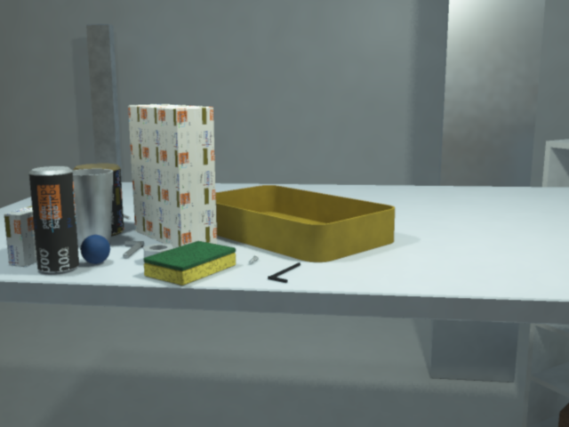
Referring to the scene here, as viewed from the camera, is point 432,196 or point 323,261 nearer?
point 323,261

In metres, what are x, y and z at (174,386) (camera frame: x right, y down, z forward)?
(-0.399, 0.629, 2.263)

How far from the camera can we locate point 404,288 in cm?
74.3

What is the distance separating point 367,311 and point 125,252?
35.1 centimetres

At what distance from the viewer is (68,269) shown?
0.797 meters

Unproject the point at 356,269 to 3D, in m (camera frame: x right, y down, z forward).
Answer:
(0.094, 0.072, 0.819)

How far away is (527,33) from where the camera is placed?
205.8 cm

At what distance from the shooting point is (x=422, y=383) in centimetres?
230.1

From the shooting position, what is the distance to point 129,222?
1082 millimetres

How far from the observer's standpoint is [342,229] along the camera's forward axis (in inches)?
33.85

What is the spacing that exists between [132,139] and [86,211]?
151mm

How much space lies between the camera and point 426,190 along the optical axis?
4.528ft

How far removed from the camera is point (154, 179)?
0.940 meters

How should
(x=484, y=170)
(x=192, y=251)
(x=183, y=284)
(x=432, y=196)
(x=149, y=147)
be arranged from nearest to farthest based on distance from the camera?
1. (x=183, y=284)
2. (x=192, y=251)
3. (x=149, y=147)
4. (x=432, y=196)
5. (x=484, y=170)

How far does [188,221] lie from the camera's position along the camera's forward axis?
0.899 metres

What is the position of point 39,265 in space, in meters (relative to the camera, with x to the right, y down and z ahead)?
(-0.315, 0.067, 0.794)

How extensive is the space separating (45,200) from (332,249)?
1.241 feet

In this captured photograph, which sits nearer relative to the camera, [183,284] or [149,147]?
[183,284]

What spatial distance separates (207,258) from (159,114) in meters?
0.247

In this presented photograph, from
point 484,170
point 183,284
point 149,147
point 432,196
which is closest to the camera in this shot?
point 183,284

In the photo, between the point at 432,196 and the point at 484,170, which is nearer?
the point at 432,196

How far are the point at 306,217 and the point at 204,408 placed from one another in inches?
49.13

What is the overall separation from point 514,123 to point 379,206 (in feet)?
4.377
